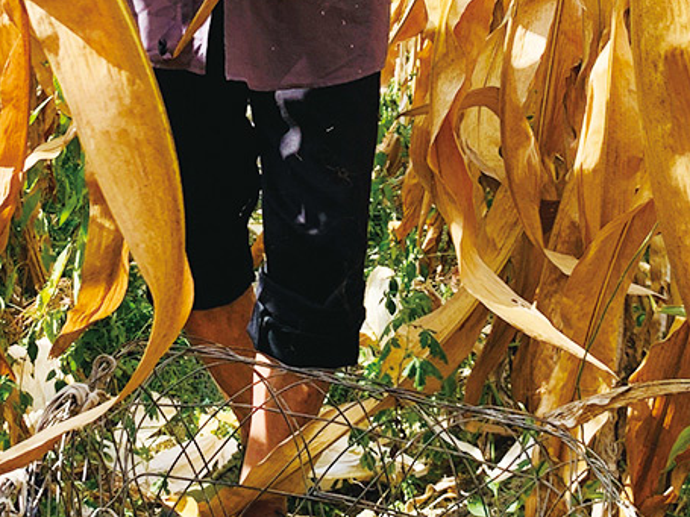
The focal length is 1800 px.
the rolled-up trouser cuff at <305, 326> observed depth: 2.52 m
the black pants at <296, 205> camera range: 2.46 m
the spot at pixel <208, 131> camera range: 2.54 m
